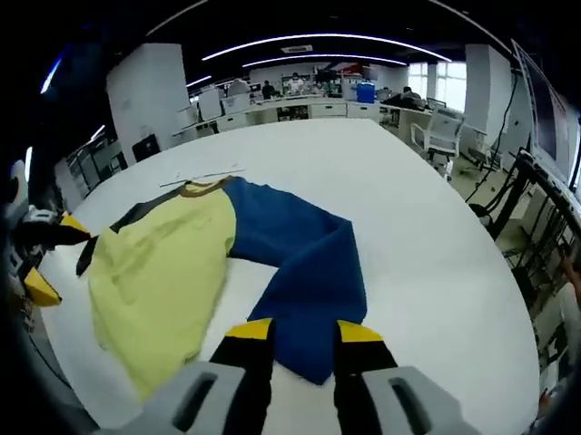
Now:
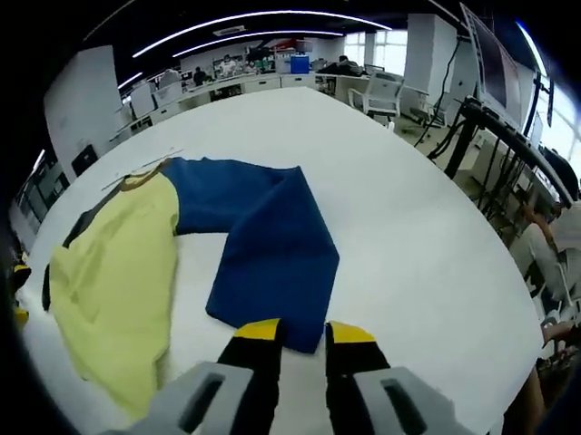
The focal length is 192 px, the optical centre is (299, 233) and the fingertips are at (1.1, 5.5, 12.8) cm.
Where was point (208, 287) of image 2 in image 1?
[247, 312]
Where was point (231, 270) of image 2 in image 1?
[272, 304]
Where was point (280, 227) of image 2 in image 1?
[324, 276]
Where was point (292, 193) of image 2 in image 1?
[340, 246]
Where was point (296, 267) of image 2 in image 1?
[328, 313]
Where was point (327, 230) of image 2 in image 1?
[363, 286]
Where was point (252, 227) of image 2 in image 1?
[299, 270]
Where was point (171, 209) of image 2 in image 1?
[227, 230]
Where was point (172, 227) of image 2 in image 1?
[227, 249]
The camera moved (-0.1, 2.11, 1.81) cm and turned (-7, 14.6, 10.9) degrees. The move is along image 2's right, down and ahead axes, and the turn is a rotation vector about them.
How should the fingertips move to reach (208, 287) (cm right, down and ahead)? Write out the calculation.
Same point in image 1: (247, 312)
Lens distortion: too large to triangulate
Depth by eye ≈ 14.2 cm
Right of the camera ≈ -7.5 cm
Down from the camera ≈ 4.5 cm
From the fingertips = (right, down, depth) - fingertips = (-7.5, 4.5, 14.2) - (1.1, 5.5, 12.8) = (-8.6, -1.0, 1.4) cm
Between the fingers? no
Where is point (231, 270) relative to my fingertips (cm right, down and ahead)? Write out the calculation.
Same point in image 1: (272, 304)
Lens distortion: too large to triangulate
Depth by eye ≈ 14.9 cm
Right of the camera ≈ -5.5 cm
Down from the camera ≈ 3.1 cm
From the fingertips = (right, down, depth) - fingertips = (-5.5, 3.1, 14.9) - (1.1, 5.5, 12.8) = (-6.6, -2.4, 2.1) cm
Between the fingers? no
